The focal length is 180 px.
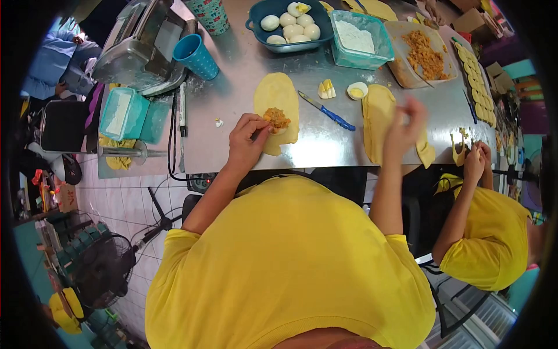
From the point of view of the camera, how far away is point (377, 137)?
0.364 meters

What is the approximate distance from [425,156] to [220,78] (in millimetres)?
582

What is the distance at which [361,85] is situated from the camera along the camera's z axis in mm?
345

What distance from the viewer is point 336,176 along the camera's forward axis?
20.64 inches

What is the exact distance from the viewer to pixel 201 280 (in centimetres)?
14.9

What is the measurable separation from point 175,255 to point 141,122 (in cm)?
38.8

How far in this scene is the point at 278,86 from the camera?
1.213 feet

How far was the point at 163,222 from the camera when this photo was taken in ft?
3.294

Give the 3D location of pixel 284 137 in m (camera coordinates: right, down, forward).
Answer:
(0.006, -0.083, 0.375)

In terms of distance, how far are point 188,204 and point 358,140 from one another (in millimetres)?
480

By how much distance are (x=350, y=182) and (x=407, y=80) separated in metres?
0.356

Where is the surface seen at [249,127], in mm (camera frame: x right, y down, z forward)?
(-60, -91, 322)

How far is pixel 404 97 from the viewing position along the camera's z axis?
35.9cm

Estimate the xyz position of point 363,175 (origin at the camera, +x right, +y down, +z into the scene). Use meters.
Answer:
(0.267, -0.003, 0.540)

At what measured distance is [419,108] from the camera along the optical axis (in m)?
0.363

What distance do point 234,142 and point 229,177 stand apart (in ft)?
0.223

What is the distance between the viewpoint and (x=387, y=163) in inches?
10.81

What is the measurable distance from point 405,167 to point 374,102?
26.5 cm
